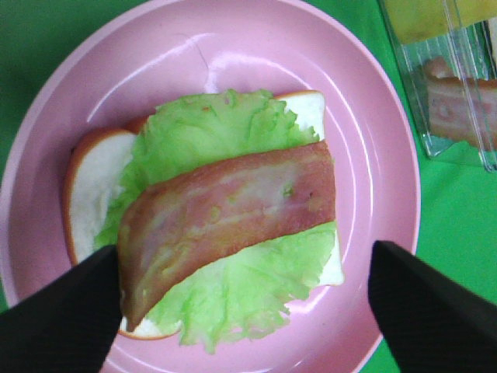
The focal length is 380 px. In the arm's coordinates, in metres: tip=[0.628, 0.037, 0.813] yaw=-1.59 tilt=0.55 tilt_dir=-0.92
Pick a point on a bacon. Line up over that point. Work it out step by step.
Bacon: pixel (194, 219)
Spot straight below the gripper: (211, 248)
Gap right in the picture ≈ -0.008 m
Gap up in the picture ≈ 0.012 m
Picture right, in the arm's axes = (cos(yaw), sin(yaw)) = (cos(-1.59), sin(-1.59)) = (-0.019, -1.000)
Picture up, in the arm's axes = (-sin(yaw), cos(yaw)) = (1.000, -0.019)
Move = gap right × picture right + gap up × picture up = -0.008 × (-0.019, -1.000) + 0.012 × (1.000, -0.019) = (0.012, 0.008) m
Target = tip + move = (0.628, 0.037) + (0.012, 0.008) = (0.640, 0.045) m
Distance to move = √(0.012² + 0.008²) = 0.014 m
Lined up before the move (within 0.02 m)? 0.014 < 0.02, so yes
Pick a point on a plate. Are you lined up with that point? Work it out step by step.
Plate: pixel (166, 50)
Spot straight below the gripper: (211, 248)
Gap right in the picture ≈ -0.010 m
Gap up in the picture ≈ 0.082 m
Picture right, in the arm's axes = (cos(yaw), sin(yaw)) = (cos(-1.59), sin(-1.59)) = (-0.019, -1.000)
Picture up, in the arm's axes = (-sin(yaw), cos(yaw)) = (1.000, -0.019)
Move = gap right × picture right + gap up × picture up = -0.010 × (-0.019, -1.000) + 0.082 × (1.000, -0.019) = (0.082, 0.008) m
Target = tip + move = (0.628, 0.037) + (0.082, 0.008) = (0.710, 0.045) m
Distance to move = √(0.082² + 0.008²) = 0.082 m
Lined up (within 0.02 m)? 0.082 ≥ 0.02, so no
